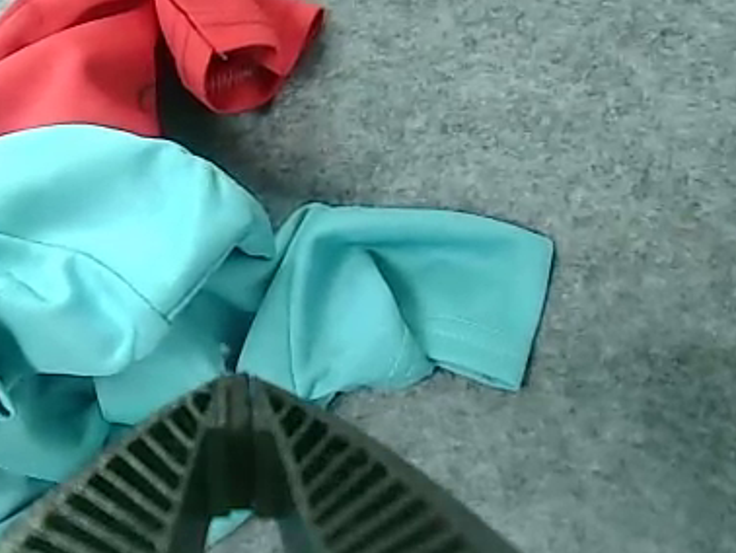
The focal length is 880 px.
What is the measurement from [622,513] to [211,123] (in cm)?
20.9

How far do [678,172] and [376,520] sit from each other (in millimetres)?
254

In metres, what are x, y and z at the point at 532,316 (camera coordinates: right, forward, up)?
(0.056, 0.304, -0.013)

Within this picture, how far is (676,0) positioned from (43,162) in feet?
0.79

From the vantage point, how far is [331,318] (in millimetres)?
286

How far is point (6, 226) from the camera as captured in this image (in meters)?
0.25

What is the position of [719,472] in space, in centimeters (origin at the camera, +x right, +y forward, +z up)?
(10.8, 28.3, -6.0)

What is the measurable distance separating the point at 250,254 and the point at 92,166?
0.06 m

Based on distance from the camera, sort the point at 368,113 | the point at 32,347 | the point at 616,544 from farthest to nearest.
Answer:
the point at 368,113 > the point at 616,544 > the point at 32,347

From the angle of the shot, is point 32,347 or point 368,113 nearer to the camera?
point 32,347

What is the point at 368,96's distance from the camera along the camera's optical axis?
0.35 m

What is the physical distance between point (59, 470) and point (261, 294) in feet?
0.28

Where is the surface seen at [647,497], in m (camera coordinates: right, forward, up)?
(0.086, 0.283, -0.068)

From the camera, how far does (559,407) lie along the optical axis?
0.30 meters

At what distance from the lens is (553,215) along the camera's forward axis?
320 millimetres

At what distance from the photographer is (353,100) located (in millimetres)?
348

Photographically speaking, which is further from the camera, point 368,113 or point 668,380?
point 368,113

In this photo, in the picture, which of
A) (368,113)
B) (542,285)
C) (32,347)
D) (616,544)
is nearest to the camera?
(32,347)

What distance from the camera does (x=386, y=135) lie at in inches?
13.40

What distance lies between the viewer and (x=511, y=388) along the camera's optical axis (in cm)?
29.4

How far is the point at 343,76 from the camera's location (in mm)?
353

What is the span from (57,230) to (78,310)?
3.1 centimetres

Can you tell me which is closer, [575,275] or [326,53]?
[575,275]
